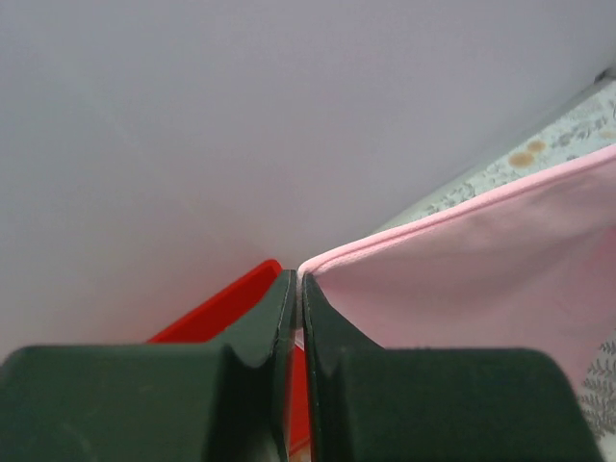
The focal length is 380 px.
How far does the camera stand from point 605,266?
17.5 cm

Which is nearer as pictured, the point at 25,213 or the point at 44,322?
the point at 25,213

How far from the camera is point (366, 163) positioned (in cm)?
62.6

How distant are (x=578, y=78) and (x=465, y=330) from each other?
0.783 meters

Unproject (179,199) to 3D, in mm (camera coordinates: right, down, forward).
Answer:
(-169, -49, 528)

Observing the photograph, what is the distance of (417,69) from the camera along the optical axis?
56.0cm

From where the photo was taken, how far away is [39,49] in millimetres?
371

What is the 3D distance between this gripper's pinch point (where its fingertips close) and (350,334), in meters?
0.065

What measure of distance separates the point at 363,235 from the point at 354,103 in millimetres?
267

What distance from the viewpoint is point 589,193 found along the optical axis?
0.168 m

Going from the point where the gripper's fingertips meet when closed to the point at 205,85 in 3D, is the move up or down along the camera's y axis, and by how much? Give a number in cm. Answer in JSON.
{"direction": "up", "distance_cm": 19.7}

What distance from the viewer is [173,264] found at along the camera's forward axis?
1.937 ft

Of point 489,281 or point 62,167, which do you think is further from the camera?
point 62,167

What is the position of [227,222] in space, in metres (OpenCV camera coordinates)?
(-0.113, -0.018, 0.585)

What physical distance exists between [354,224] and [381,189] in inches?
3.21

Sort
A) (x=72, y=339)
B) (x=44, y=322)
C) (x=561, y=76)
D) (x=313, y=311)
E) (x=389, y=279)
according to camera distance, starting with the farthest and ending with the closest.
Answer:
(x=561, y=76), (x=72, y=339), (x=44, y=322), (x=389, y=279), (x=313, y=311)

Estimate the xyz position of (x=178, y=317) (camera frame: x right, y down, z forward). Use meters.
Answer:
(-0.214, 0.145, 0.661)

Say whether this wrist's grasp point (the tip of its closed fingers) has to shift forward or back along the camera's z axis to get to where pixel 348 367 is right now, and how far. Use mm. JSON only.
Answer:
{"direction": "back", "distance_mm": 117}

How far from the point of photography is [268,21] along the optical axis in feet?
1.434

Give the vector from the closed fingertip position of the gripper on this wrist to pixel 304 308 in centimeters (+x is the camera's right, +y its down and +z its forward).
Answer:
(0.3, 0.3, -4.2)

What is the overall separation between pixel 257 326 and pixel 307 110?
1.569ft

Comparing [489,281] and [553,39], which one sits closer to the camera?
[489,281]

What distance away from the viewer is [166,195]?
51.6cm

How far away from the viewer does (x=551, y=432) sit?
0.095 ft

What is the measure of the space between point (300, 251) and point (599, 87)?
65.7cm

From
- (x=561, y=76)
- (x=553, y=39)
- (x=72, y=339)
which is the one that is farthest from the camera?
(x=561, y=76)

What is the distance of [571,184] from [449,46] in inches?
18.86
